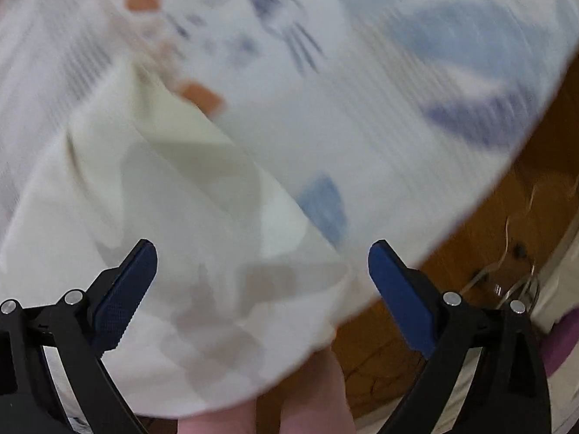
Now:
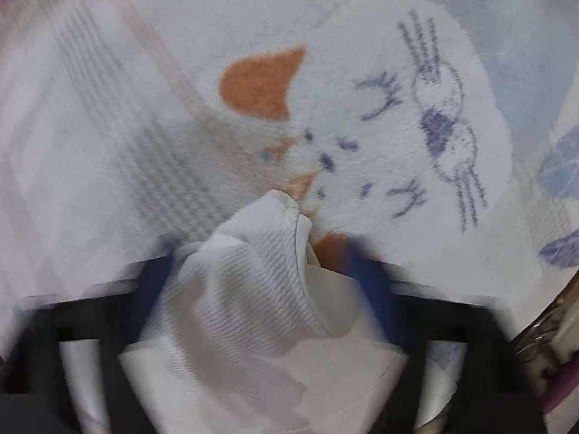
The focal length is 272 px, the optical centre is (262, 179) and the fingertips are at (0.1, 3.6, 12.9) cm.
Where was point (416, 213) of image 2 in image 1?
[256, 63]
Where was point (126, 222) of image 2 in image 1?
[62, 101]
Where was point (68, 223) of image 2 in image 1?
[26, 122]
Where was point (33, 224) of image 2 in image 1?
[0, 138]
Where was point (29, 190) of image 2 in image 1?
[2, 111]
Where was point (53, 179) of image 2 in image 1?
[22, 92]
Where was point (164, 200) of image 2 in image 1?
[89, 77]
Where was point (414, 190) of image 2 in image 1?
[252, 47]
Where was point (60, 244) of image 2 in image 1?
[17, 146]
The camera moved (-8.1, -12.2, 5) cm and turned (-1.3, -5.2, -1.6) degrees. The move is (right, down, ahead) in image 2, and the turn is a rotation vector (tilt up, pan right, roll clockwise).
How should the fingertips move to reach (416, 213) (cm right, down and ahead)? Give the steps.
In image 1: (256, 63)
Lens distortion: too large to triangulate
Depth by eye ≈ 14.4 cm
Right of the camera ≈ 9.2 cm
Down from the camera ≈ 2.0 cm
From the fingertips = (right, down, depth) - fingertips = (9.2, 2.0, 14.4) - (0.1, 3.6, 12.9) = (9.1, -1.6, 1.5) cm
Between the fingers? no
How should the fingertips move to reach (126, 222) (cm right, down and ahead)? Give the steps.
In image 1: (62, 101)
Lens distortion: too large to triangulate
Depth by eye ≈ 18.1 cm
Right of the camera ≈ -10.1 cm
Down from the camera ≈ 3.2 cm
From the fingertips = (right, down, depth) - fingertips = (-10.1, 3.2, 18.1) - (0.1, 3.6, 12.9) = (-10.2, -0.4, 5.2) cm
Between the fingers? no
